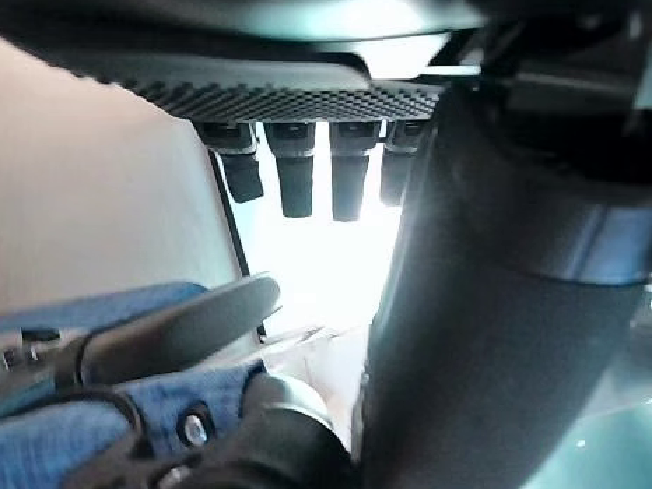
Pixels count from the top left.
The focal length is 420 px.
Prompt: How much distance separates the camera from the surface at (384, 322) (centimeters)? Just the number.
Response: 7.0

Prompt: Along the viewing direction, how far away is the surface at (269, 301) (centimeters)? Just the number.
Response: 26.4

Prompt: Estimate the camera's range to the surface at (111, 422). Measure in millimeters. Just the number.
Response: 147

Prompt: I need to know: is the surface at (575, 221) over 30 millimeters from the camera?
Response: Yes

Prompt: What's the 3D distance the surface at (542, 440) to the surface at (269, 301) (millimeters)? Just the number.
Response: 209

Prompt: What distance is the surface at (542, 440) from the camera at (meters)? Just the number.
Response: 0.067

